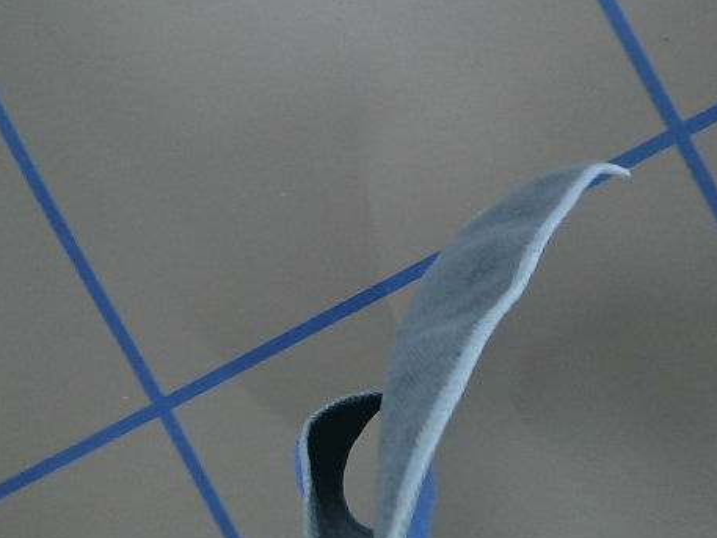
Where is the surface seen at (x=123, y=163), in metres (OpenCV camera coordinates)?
(-0.163, -0.073, 0.494)

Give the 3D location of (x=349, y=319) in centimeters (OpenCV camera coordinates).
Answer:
(-0.7, 3.4, 49.4)

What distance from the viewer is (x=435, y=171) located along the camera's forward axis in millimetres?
484

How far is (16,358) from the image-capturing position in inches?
19.99

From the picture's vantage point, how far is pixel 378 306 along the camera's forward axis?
49.3 centimetres

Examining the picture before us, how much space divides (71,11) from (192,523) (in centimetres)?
36.6

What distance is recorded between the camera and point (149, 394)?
1.656 feet

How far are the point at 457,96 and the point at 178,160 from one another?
7.64 inches

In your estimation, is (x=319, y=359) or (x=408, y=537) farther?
(x=319, y=359)

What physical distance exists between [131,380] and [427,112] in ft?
0.905

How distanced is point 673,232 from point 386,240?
18.5 centimetres

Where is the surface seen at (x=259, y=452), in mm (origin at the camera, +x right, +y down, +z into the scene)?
(-69, 127, 504)

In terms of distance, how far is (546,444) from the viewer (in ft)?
1.621

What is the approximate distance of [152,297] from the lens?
19.67 inches

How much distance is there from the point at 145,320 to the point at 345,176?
17.2 cm

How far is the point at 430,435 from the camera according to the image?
18.4 centimetres

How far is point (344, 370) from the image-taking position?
0.497 meters

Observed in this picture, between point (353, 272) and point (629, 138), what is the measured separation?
19.9cm

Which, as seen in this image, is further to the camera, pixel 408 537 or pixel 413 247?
pixel 413 247

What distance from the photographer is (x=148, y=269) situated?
0.498m
